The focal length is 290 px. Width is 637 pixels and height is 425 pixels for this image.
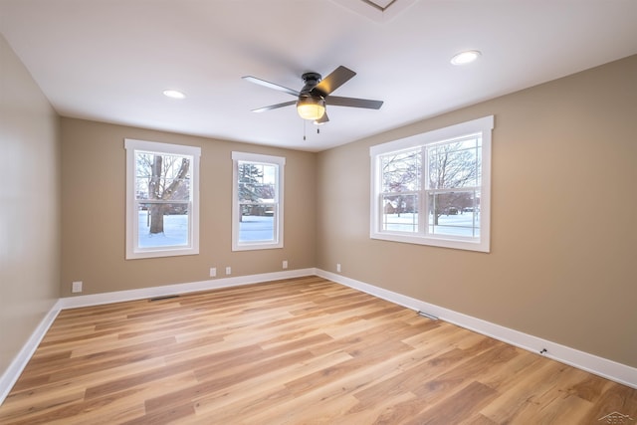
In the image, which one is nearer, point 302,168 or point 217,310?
point 217,310

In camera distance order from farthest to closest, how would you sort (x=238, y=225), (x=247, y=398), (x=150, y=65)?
(x=238, y=225)
(x=150, y=65)
(x=247, y=398)

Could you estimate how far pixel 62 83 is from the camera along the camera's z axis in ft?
9.01

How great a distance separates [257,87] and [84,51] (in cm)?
134

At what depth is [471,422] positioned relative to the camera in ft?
5.94

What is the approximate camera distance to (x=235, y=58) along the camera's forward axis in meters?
2.28

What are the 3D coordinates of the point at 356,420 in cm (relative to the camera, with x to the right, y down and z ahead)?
(24, 131, 181)

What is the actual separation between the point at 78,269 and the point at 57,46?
2906mm

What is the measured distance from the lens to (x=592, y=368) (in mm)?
2367

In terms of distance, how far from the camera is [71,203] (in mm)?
3781

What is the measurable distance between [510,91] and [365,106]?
5.17 feet

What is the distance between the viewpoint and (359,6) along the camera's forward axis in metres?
1.70

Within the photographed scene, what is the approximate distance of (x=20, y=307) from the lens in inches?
92.6

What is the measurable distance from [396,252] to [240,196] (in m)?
2.84

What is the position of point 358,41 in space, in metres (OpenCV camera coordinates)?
(0.29, -1.23, 2.05)

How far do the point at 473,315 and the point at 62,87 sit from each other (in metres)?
4.91

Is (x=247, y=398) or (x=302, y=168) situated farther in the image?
(x=302, y=168)

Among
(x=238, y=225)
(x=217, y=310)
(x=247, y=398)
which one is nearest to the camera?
(x=247, y=398)

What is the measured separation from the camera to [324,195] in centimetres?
562

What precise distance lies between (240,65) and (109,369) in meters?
2.74

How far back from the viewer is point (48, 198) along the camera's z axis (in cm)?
318

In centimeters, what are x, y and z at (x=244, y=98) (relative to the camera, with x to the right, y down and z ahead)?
(-79, -122, 304)

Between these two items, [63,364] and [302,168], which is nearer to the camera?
[63,364]
